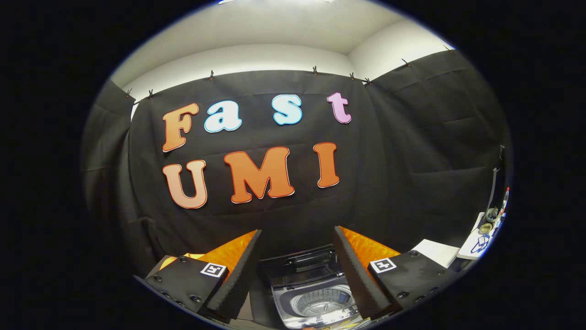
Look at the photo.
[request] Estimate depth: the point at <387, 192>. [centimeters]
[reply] Looks like 111.9 cm.
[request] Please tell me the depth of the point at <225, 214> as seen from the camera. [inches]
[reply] The point at <225, 214> sits about 29.2 in away.
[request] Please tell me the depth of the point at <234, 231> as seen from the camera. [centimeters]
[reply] Close to 74.8 cm.
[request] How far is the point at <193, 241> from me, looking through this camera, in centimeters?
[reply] I'd say 65.8 cm.
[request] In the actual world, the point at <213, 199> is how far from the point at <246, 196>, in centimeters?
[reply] It comes to 20.6 cm.
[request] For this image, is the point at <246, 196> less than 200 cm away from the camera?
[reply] Yep.
